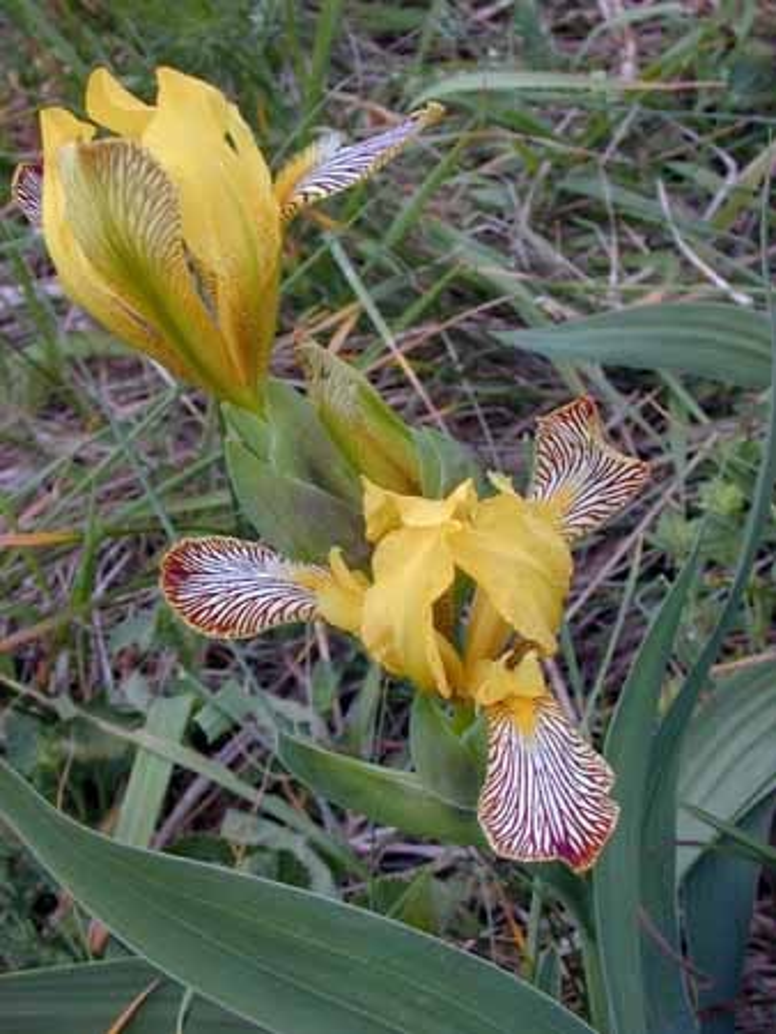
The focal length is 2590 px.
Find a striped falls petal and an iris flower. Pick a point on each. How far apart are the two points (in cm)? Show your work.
Striped falls petal: at (545, 786), depth ≈ 30.4 cm
Iris flower: at (492, 628), depth ≈ 32.6 cm
Gap across the image ≈ 1.8 cm
Depth gap = 32.6 − 30.4 = 2.2 cm
Distance = √(gap across the image² + depth gap²) = √(1.8² + 2.2²) = 2.8 cm
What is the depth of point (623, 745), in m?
0.328
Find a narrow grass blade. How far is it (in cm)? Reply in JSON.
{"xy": [536, 83], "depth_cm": 52.3}
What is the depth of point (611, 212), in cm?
55.5
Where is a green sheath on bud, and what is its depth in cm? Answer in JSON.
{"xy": [361, 421], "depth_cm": 32.9}
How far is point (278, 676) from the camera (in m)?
0.493
